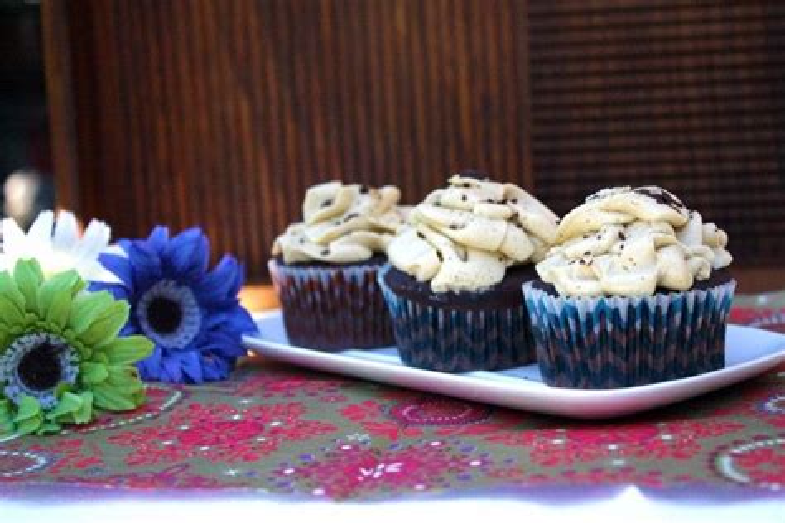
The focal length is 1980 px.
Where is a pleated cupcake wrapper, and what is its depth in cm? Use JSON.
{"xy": [628, 336], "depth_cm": 62.9}
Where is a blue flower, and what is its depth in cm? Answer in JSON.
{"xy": [181, 305], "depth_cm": 74.6}
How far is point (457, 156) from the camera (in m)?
0.970
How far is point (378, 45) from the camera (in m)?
0.966
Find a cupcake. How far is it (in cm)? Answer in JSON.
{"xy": [631, 293], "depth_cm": 62.3}
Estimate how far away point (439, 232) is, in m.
0.698
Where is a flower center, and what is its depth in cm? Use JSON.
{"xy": [169, 315], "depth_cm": 74.3}
